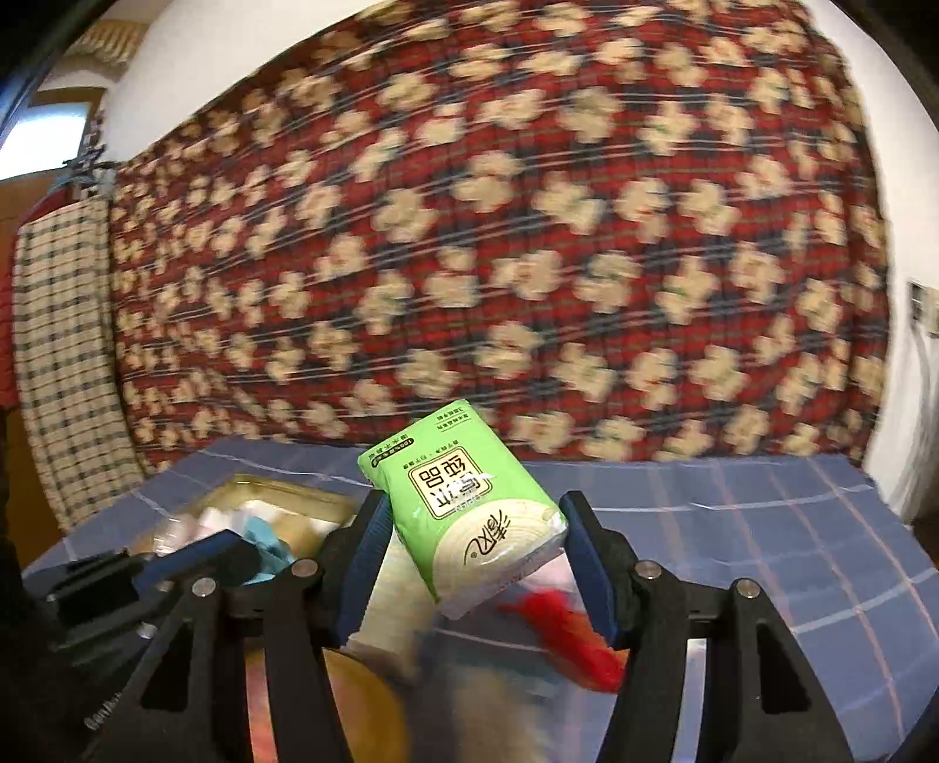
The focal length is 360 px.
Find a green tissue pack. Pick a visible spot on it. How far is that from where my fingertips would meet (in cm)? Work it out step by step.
Where the fingertips would meet: pixel (476, 503), depth ≈ 12.9 cm
Green tissue pack: pixel (477, 526), depth ≈ 10.6 cm
Forward = object depth - fingertip depth = 10.6 - 12.9 = -2.3 cm
Right of the fingertips ≈ 0.0 cm
Down from the fingertips ≈ 0.1 cm
Total distance = √(forward² + right² + down²) = √((-2.3)² + 0.0² + 0.1²) = 2.3 cm
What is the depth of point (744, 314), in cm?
34.9
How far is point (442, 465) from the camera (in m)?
0.122
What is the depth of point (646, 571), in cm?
7.3
